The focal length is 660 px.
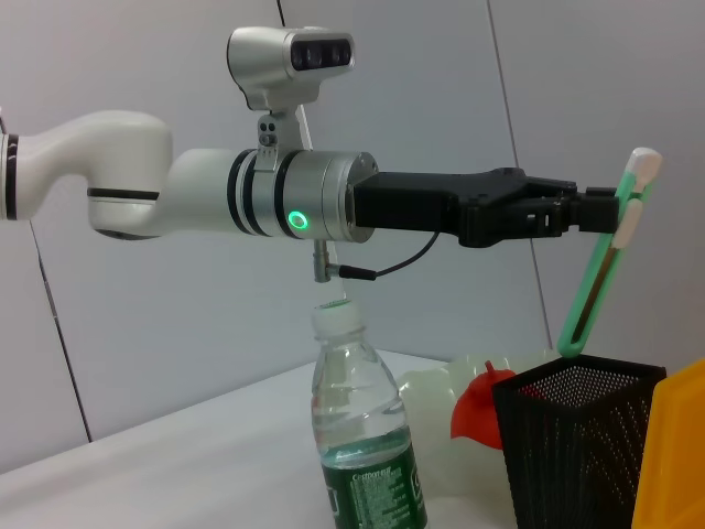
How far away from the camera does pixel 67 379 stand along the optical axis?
0.86m

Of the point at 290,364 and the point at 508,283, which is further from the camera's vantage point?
the point at 290,364

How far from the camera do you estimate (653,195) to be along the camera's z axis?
56.1 centimetres

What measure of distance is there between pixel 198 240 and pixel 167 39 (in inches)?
10.83

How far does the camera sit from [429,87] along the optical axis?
0.76 meters

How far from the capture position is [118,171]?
0.49 metres

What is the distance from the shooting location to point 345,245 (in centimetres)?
100.9

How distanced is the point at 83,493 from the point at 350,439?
0.42 metres

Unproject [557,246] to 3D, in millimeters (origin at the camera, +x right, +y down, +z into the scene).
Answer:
(197, -19, 664)

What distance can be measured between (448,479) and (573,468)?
183mm

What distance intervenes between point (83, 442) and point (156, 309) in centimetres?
19.1

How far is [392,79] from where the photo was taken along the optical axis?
2.675 feet

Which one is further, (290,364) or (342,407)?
(290,364)

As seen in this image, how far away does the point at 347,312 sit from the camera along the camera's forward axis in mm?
408

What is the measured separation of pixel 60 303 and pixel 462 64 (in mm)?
572

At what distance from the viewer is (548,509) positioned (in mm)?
392

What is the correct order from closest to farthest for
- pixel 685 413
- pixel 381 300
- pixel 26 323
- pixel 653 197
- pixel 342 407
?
1. pixel 685 413
2. pixel 342 407
3. pixel 653 197
4. pixel 26 323
5. pixel 381 300

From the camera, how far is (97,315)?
874mm

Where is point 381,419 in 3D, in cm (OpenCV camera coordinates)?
(1.3, 9.4, 40.7)

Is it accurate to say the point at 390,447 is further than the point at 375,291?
No

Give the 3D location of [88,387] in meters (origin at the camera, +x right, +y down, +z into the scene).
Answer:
(-0.350, 0.157, 0.869)

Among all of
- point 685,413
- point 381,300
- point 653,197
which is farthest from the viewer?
point 381,300

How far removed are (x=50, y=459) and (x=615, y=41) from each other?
772 mm
